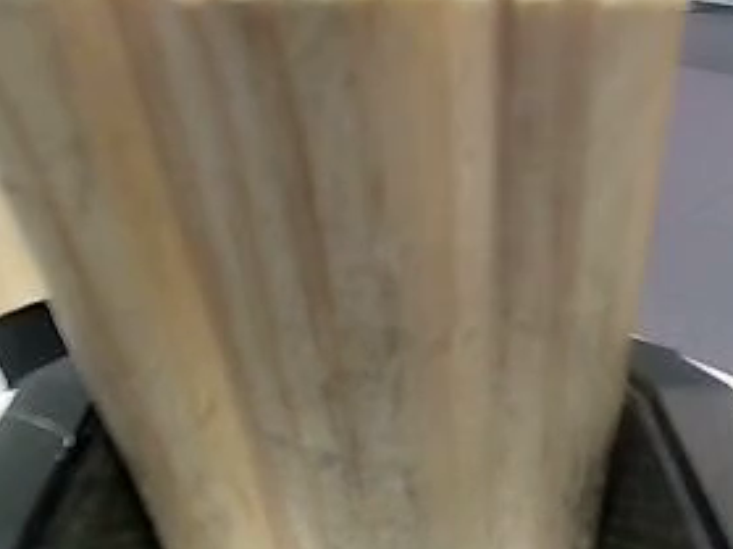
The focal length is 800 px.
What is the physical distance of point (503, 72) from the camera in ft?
0.172

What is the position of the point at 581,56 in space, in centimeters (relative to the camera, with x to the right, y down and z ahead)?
(1.4, -1.4, 5.3)

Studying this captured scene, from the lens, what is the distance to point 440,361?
6.1 centimetres

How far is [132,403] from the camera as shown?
66 millimetres

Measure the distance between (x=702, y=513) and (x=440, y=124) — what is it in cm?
3.5

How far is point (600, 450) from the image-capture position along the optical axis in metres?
0.071

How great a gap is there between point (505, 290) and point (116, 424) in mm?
34

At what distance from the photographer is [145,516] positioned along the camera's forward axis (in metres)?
0.074

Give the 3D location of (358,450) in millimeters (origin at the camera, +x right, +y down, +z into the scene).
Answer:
(-1, 14, 65)

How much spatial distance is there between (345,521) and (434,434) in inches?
0.48

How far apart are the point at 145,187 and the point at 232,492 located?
2.9 centimetres

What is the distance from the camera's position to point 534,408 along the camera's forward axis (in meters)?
0.065

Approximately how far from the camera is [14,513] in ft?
0.194

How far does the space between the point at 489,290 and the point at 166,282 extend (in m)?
0.024

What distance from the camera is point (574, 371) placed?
0.064 m

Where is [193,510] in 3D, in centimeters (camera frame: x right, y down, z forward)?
(-1.6, 2.1, 7.2)

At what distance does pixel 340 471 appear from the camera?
66 millimetres
